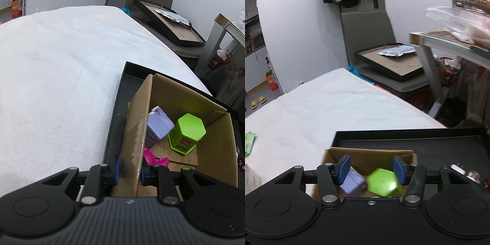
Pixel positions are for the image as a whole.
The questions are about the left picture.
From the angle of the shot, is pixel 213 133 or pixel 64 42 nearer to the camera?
pixel 213 133

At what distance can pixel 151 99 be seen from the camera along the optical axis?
0.198 meters

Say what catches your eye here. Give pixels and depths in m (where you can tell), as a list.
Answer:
- black tray (119, 97)
- white-covered worktop (55, 75): 0.229 m
- cardboard box (217, 139): 0.187 m

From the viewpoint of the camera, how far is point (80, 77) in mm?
243

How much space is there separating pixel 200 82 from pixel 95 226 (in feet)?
1.417

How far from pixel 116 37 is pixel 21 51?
25.9 cm

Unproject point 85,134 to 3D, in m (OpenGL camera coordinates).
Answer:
(-0.053, -0.017, -0.197)

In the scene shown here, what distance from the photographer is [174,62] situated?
365 mm

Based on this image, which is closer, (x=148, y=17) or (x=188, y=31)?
(x=148, y=17)

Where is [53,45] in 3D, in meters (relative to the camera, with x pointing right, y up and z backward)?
(-0.168, 0.185, -0.268)

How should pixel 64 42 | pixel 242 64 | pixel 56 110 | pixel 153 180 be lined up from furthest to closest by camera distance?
pixel 242 64
pixel 64 42
pixel 56 110
pixel 153 180

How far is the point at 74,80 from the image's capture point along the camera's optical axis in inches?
9.26

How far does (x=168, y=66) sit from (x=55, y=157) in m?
0.343

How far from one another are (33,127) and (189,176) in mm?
202

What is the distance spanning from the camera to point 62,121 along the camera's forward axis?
195 mm

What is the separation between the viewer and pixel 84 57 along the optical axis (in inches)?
10.71

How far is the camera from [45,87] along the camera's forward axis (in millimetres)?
212

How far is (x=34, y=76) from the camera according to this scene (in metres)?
0.214
